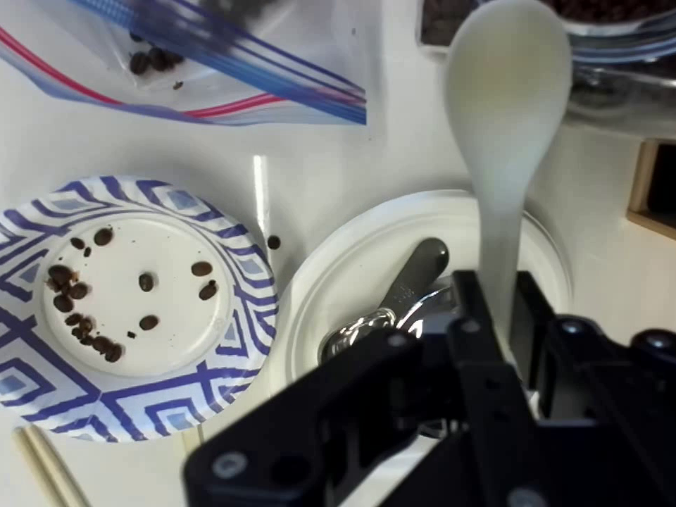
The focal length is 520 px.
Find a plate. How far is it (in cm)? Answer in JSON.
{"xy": [134, 398], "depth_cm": 29.7}
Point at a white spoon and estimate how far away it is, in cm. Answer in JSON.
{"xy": [507, 76], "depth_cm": 15.7}
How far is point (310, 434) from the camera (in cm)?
9.1
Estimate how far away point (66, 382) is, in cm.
28.4
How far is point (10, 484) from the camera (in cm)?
31.4
